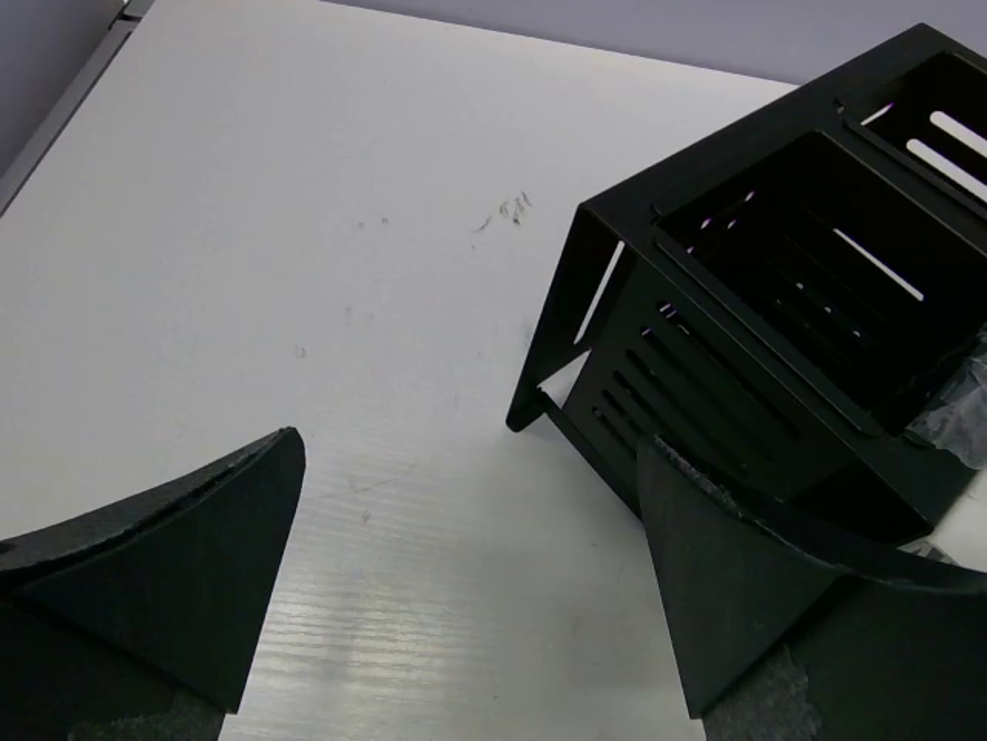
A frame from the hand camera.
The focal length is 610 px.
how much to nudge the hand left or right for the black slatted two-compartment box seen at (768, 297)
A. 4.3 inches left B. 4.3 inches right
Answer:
B. 4.3 inches right
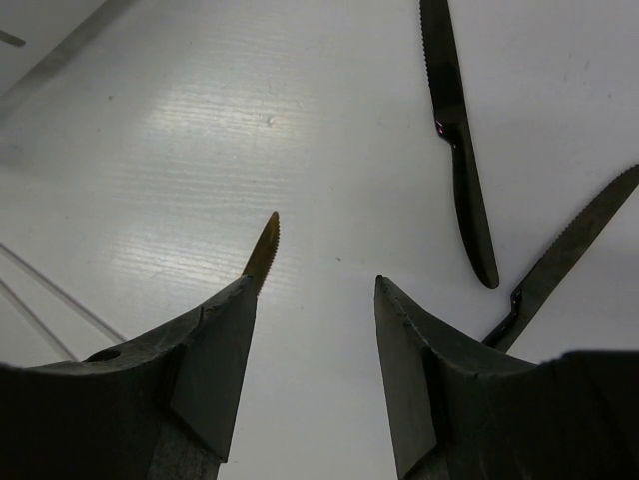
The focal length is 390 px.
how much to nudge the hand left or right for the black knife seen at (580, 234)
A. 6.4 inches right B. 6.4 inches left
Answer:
A. 6.4 inches right
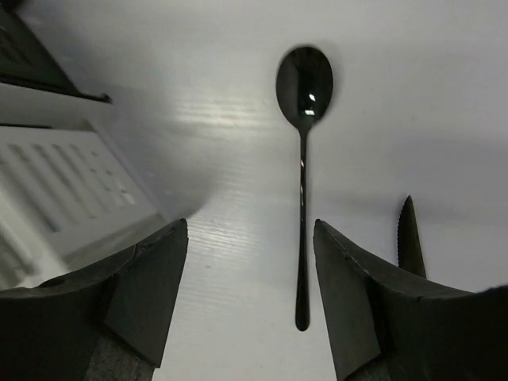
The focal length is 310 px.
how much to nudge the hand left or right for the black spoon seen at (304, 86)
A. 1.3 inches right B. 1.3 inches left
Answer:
A. 1.3 inches right
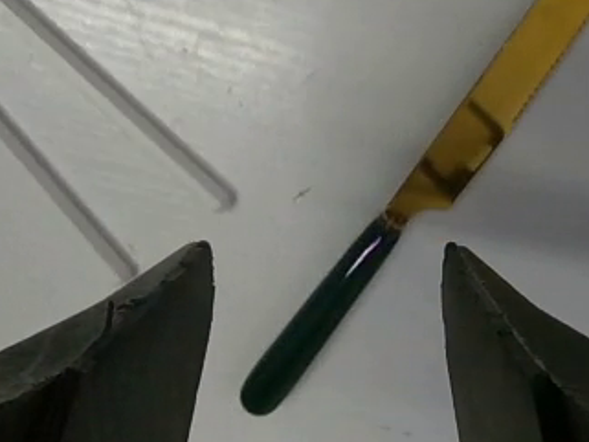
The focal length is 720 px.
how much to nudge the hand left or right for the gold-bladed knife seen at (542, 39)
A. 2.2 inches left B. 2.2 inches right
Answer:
B. 2.2 inches right
